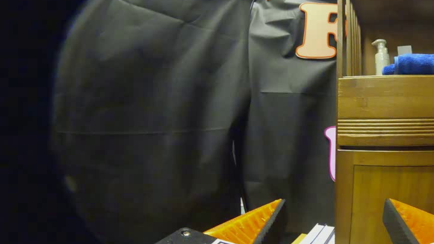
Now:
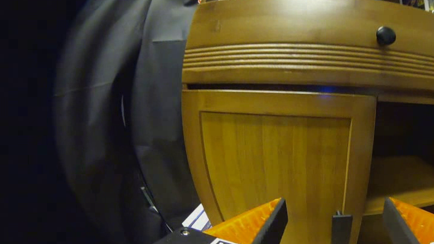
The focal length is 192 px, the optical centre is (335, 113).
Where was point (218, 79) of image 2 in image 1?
[370, 143]
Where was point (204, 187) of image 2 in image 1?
[345, 216]
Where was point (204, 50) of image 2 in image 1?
[356, 121]
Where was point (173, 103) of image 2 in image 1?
[286, 145]
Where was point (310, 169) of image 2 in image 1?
[430, 200]
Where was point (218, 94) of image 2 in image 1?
[371, 153]
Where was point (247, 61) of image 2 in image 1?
[392, 130]
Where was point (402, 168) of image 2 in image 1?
out of view
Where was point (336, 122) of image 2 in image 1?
out of view
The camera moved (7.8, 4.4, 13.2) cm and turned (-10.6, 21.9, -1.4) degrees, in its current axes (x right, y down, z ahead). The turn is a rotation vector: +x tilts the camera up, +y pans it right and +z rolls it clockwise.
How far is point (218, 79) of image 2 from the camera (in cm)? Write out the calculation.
In image 1: (370, 143)
Lens distortion: too large to triangulate
Depth ≈ 20.6 cm
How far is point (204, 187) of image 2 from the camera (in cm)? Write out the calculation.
In image 1: (345, 216)
Lens distortion: too large to triangulate
Depth ≈ 22.3 cm
